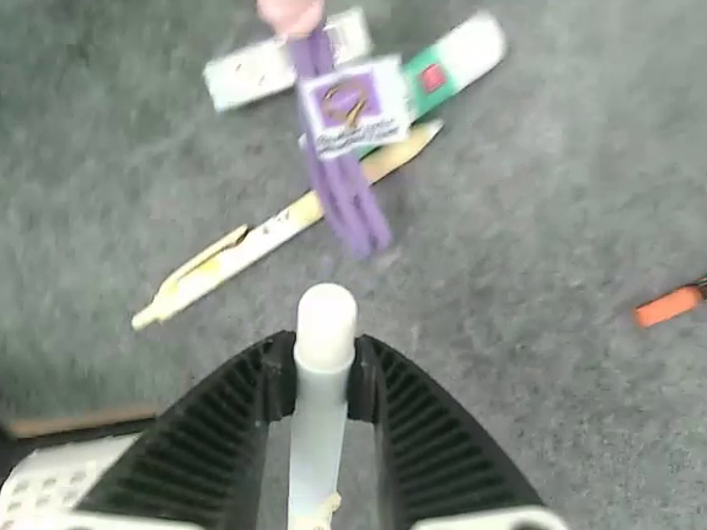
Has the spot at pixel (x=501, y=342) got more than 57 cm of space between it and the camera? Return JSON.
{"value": false}
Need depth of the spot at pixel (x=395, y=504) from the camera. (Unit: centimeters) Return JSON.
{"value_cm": 8.4}
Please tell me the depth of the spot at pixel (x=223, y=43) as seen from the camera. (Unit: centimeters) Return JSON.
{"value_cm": 20.8}
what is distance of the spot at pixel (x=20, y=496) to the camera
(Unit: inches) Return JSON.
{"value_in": 8.7}
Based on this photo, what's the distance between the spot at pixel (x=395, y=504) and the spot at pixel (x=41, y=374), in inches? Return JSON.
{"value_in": 7.8}
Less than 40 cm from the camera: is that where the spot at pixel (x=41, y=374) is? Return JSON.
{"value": true}
